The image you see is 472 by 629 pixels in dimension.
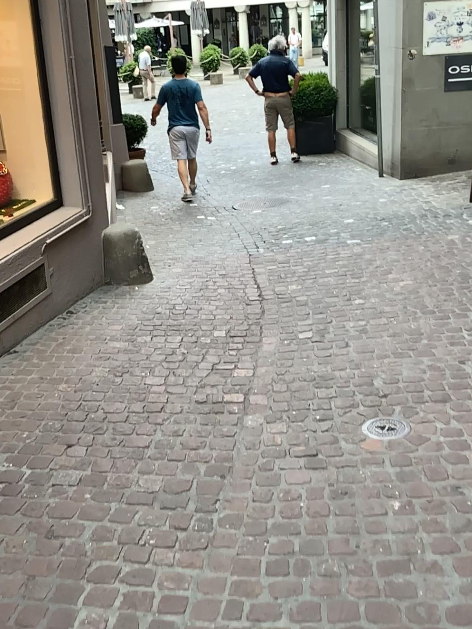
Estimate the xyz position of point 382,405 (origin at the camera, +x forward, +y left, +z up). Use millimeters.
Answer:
(3593, -684, -424)

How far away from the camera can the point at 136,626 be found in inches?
89.6

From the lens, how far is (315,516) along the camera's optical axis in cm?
277

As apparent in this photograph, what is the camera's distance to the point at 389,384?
382 centimetres

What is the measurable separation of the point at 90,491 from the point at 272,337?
1830 mm

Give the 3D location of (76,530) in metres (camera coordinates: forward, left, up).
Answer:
(2.72, 0.56, -0.76)

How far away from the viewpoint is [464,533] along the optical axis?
8.53 feet

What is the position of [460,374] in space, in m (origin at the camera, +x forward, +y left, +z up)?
(3.87, -1.13, -0.30)

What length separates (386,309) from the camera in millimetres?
4798

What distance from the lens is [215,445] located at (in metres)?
3.32

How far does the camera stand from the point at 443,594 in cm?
233

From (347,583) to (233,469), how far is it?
2.68 feet

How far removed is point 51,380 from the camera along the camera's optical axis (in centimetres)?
398

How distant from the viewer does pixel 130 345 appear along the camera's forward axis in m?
4.49
